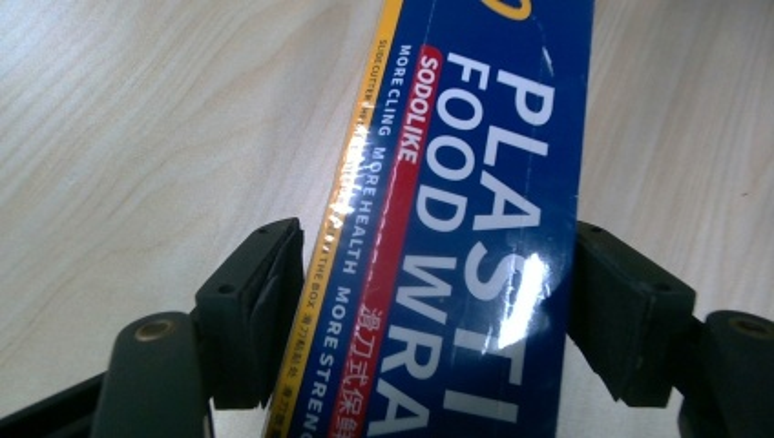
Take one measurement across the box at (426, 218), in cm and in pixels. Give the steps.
Real size ≈ 4.5 cm
Edge pixels: (326, 209), (574, 232)
Apparent size = √((574 - 326)² + (232 - 209)²) = 249 px
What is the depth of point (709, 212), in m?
0.143
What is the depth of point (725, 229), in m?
0.142
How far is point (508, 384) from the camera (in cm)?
6.5
